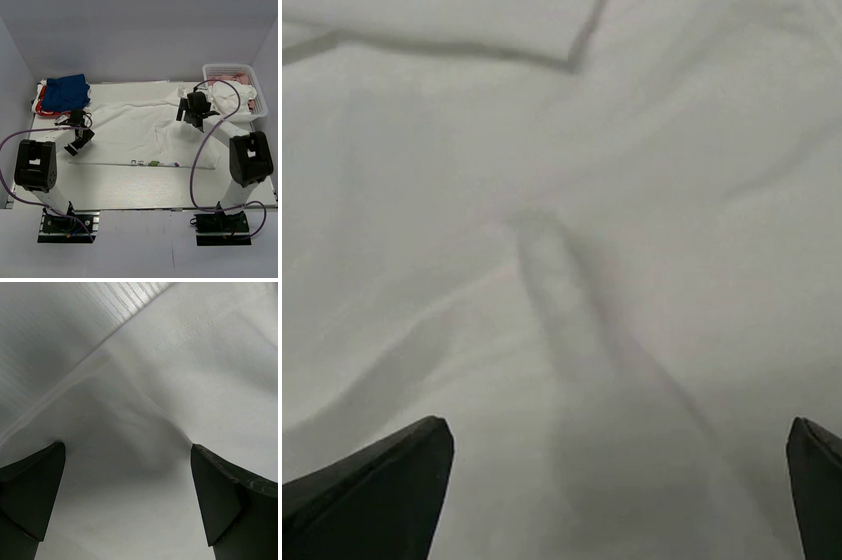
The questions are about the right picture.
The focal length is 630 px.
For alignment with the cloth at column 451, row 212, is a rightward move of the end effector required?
no
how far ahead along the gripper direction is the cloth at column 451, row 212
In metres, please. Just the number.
0.098
